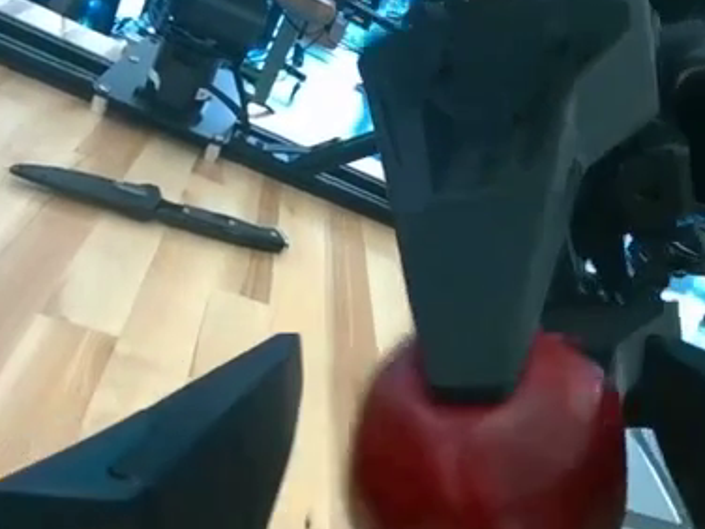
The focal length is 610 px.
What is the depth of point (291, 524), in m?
0.31
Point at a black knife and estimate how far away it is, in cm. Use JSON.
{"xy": [130, 199], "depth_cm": 45.3}
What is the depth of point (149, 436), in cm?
6.6
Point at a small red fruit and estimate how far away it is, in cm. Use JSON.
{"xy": [488, 484], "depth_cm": 8.3}
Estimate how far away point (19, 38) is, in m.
0.56
